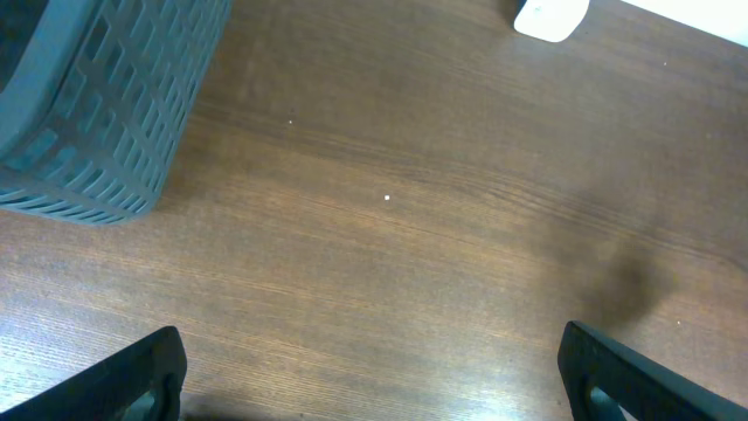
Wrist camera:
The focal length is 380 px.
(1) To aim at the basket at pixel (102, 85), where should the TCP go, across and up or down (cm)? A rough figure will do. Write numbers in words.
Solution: eighteen centimetres left; four centimetres up
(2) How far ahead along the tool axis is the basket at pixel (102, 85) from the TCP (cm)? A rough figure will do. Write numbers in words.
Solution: eighteen centimetres
